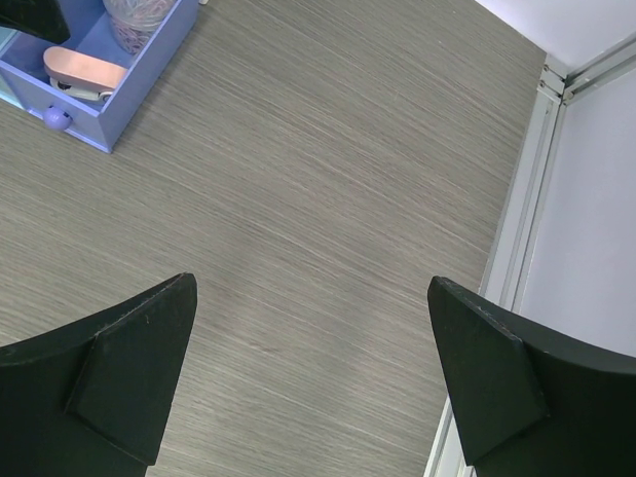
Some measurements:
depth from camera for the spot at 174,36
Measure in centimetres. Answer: 35.8
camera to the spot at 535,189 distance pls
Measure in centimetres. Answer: 53.1
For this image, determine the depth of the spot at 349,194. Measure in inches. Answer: 16.5
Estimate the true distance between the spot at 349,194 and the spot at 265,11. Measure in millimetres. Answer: 218
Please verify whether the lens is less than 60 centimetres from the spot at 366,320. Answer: yes
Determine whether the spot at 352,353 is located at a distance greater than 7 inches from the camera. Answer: yes
